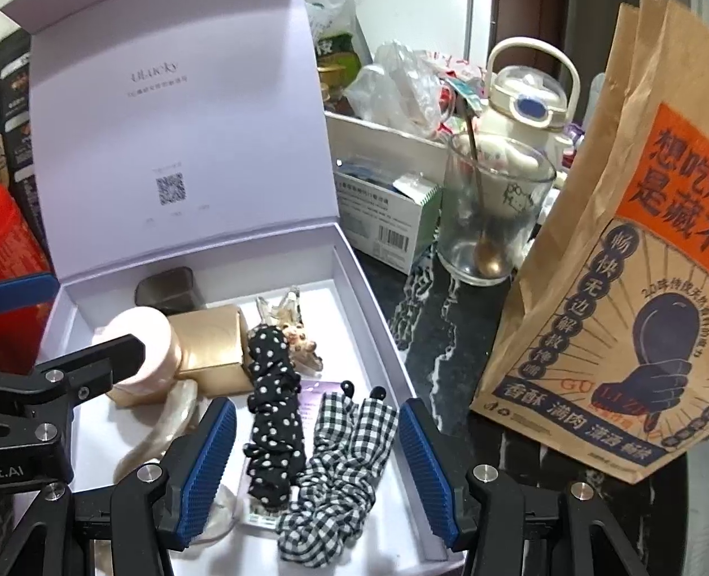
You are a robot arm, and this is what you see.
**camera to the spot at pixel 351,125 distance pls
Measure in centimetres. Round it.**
Roughly 26 centimetres.

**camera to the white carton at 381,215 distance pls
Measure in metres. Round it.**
Maybe 0.27 metres.

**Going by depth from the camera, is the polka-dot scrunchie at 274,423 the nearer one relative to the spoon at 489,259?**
Yes

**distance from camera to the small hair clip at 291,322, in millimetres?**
Looks like 211 millimetres.

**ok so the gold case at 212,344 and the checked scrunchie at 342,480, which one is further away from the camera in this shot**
My answer is the gold case.

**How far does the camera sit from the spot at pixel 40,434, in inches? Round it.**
That's 2 inches.

